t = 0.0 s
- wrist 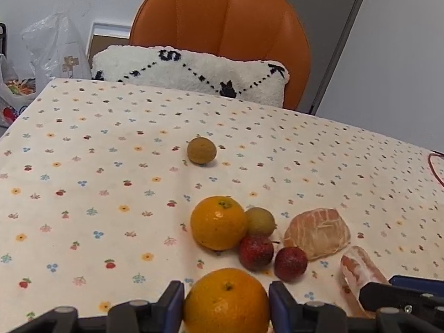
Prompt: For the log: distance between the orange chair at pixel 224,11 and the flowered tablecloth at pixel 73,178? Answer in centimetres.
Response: 73.6 cm

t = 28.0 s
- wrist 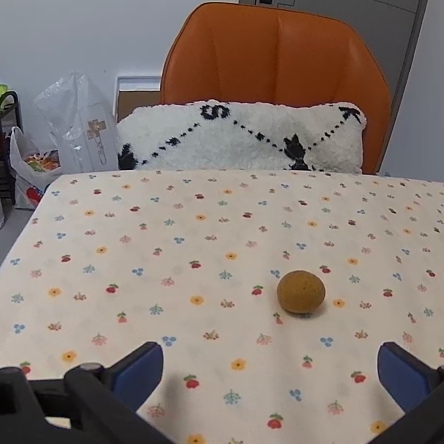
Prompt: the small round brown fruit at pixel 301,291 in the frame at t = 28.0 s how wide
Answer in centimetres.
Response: 2.8 cm

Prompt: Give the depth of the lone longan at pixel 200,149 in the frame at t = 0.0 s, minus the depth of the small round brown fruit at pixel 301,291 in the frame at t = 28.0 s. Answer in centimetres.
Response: 10.4 cm

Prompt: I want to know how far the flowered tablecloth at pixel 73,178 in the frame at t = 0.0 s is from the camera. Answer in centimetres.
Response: 25.7 cm

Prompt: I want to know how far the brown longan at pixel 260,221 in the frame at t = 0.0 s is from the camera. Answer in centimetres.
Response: 24.9 cm

